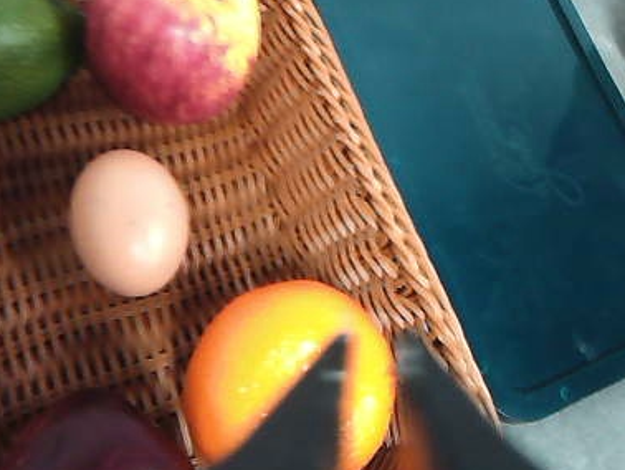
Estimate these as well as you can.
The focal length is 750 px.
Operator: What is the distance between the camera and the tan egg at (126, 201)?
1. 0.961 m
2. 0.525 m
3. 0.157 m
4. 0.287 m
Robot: 4
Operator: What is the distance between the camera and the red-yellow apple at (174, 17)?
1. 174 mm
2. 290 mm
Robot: 2
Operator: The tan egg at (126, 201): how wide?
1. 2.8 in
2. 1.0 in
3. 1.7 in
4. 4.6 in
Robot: 3
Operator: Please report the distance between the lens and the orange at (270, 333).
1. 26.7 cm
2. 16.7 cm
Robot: 1
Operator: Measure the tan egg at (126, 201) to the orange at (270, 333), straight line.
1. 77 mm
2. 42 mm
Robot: 1
